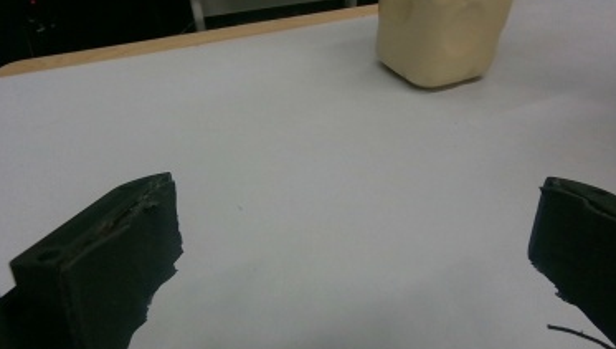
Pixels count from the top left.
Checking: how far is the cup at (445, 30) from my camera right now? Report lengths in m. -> 0.256
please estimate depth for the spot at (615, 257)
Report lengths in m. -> 0.066
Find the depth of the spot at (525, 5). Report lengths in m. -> 0.460
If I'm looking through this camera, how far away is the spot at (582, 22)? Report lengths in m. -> 0.411
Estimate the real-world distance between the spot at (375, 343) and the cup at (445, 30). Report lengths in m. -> 0.219
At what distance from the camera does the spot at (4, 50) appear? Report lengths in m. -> 1.118
